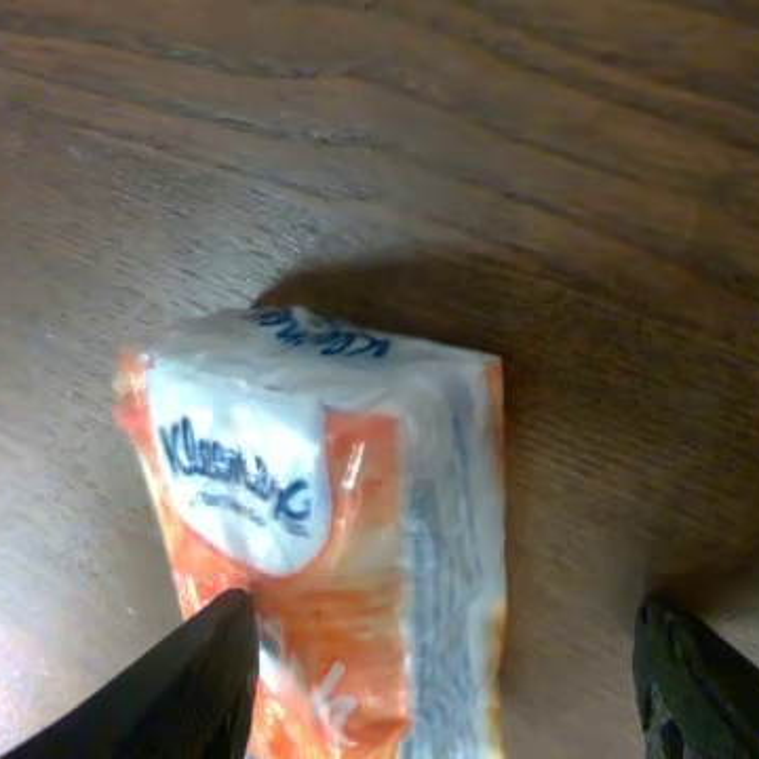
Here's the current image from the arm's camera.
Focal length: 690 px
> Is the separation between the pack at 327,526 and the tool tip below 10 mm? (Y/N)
N
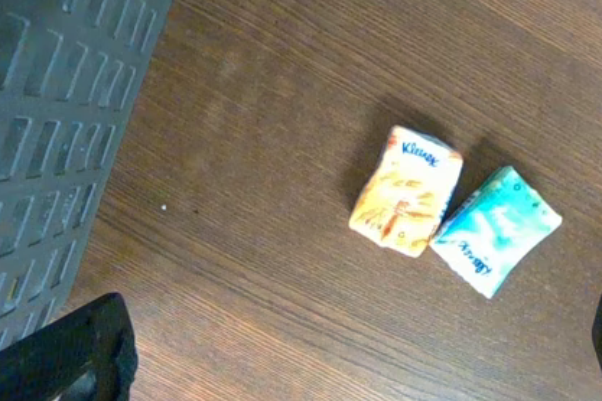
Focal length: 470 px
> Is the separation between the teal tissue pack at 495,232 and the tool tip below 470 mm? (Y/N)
Y
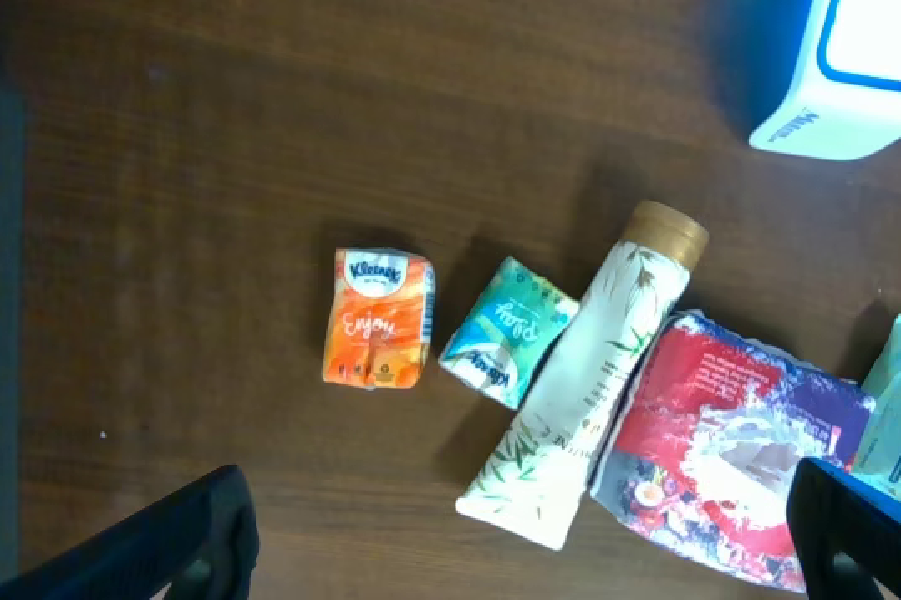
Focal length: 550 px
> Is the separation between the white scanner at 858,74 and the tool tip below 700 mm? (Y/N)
Y
